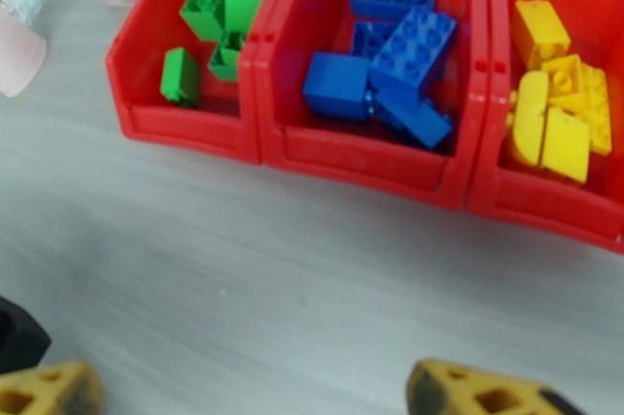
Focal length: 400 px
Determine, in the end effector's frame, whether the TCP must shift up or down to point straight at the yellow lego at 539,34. up
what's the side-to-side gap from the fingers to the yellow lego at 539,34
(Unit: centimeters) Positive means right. 18.1
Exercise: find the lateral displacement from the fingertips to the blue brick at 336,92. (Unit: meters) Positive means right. 0.044
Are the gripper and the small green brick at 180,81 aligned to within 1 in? Nope
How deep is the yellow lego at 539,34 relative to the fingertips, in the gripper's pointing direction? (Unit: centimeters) 15.7
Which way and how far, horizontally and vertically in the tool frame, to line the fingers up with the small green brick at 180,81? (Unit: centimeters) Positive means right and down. -5.9, -2.6
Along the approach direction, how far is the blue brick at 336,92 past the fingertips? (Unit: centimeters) 17.4
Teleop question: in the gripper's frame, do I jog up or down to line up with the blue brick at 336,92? up
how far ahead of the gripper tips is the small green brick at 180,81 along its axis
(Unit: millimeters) 230
